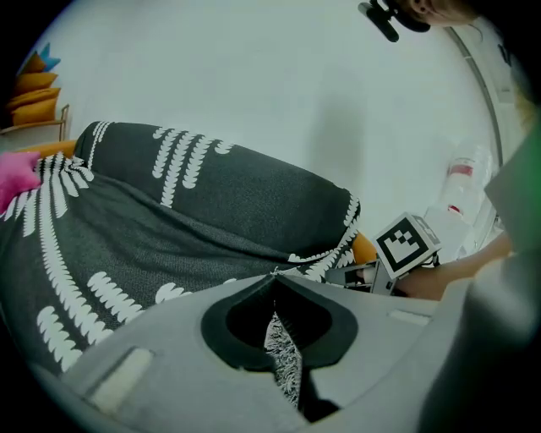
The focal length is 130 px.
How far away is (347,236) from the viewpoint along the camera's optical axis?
41.7cm

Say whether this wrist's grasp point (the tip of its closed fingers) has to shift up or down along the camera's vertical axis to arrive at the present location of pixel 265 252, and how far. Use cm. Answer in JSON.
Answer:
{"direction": "down", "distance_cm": 5.6}

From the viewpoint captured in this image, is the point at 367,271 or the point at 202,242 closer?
the point at 367,271

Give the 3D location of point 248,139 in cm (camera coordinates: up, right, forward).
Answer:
(23.5, -7.6, 37.0)

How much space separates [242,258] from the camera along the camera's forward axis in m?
0.332

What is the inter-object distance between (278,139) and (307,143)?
0.097 meters

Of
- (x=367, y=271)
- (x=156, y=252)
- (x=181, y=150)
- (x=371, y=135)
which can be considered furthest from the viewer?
(x=371, y=135)

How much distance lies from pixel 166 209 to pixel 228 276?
0.896 feet

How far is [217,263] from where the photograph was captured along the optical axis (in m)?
0.287

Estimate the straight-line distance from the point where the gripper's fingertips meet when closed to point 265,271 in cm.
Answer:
23.2

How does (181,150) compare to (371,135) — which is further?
(371,135)

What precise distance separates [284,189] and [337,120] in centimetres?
31.3

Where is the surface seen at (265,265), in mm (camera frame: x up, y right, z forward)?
(-143, -17, 334)

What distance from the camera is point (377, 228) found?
55.8 centimetres

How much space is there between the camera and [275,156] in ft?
1.306

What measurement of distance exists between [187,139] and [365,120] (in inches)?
23.82

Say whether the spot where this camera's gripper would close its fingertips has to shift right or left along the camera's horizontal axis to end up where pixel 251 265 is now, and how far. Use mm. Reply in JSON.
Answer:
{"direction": "left", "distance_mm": 62}

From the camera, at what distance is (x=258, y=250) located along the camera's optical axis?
348 mm

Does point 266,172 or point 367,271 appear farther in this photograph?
point 266,172

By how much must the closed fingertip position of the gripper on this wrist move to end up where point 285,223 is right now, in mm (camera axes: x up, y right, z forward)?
(23, 33, 282)

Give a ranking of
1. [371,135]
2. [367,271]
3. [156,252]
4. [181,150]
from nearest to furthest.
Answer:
1. [367,271]
2. [156,252]
3. [181,150]
4. [371,135]

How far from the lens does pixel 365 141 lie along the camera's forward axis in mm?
384

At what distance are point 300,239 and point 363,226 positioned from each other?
0.370 meters

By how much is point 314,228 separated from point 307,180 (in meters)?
0.158

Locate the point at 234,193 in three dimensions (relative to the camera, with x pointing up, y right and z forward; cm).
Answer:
(5.8, -10.6, 35.3)

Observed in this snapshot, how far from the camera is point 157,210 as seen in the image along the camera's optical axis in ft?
1.054

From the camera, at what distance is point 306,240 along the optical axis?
41.1 cm
